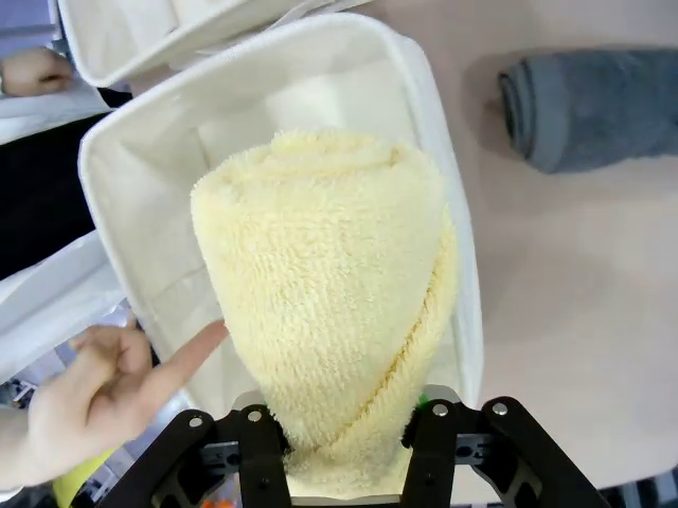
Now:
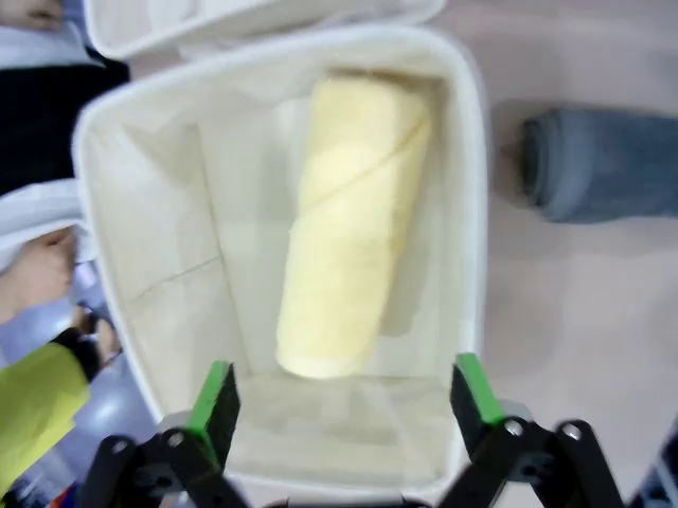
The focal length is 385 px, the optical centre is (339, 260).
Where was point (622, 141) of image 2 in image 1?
[597, 81]
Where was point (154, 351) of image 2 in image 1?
[179, 340]
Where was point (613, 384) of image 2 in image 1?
[638, 333]
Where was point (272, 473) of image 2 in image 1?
hidden
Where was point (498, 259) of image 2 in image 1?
[498, 216]
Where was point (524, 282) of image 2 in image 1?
[529, 236]
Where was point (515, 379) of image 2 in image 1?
[534, 335]
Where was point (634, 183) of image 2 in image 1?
[617, 123]
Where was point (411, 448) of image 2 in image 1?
hidden
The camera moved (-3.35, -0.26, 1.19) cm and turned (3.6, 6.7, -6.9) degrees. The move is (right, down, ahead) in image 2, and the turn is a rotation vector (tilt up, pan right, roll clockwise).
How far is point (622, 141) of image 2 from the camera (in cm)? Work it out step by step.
Match in image 1: (597, 81)
Lens distortion: too large to triangulate
Depth by eye ≈ 18.4 cm
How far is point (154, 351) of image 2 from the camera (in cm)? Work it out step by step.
Match in image 1: (179, 340)
Lens distortion: too large to triangulate
Depth by eye ≈ 25.6 cm
